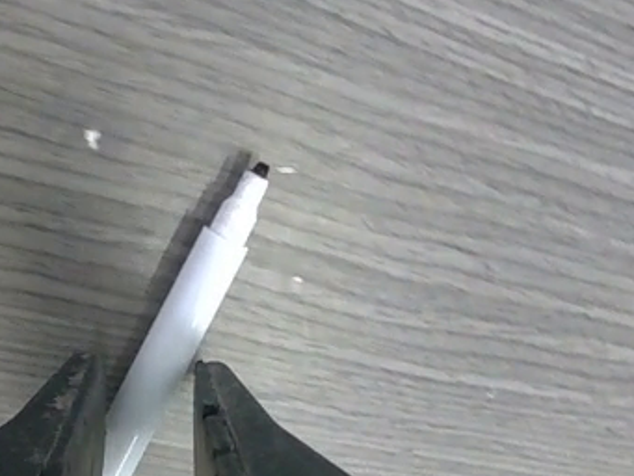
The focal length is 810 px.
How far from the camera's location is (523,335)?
0.615 feet

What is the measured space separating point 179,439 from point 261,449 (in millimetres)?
65

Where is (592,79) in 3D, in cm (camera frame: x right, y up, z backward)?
(5.3, 3.1, -17.4)

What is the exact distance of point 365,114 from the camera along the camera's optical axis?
154 mm

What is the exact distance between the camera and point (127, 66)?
0.132m

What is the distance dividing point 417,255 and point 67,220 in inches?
2.81

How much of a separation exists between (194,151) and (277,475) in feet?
0.230

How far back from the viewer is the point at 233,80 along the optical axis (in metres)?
0.141

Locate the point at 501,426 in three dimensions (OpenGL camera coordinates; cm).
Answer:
(4.1, -4.3, -19.3)

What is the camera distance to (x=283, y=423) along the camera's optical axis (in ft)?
0.547

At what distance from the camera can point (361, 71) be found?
5.97 inches

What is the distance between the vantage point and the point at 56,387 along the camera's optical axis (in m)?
0.118

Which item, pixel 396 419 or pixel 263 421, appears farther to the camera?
pixel 396 419

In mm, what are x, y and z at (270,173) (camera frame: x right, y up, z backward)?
(-9, 12, -149)

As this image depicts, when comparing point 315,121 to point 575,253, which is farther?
point 575,253

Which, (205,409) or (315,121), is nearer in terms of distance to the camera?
(205,409)

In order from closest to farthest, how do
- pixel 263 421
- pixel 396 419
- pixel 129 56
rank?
pixel 263 421 < pixel 129 56 < pixel 396 419

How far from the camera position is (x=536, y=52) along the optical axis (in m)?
0.167

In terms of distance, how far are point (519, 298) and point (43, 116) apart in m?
0.109

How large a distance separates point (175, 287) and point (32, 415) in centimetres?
4.7

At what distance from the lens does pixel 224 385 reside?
12.4cm

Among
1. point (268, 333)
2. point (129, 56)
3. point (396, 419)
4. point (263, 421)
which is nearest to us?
point (263, 421)
